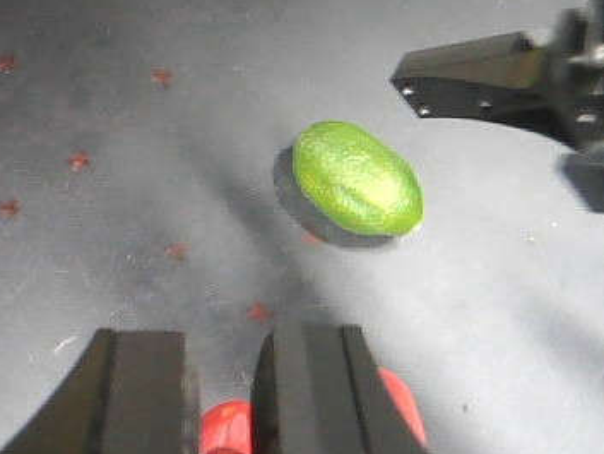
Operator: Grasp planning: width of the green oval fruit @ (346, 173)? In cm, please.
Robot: I'd estimate 5.0 cm.
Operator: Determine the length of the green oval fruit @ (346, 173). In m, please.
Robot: I'd put the green oval fruit @ (346, 173) at 0.082 m.
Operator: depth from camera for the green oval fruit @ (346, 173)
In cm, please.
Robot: Its depth is about 46.3 cm.
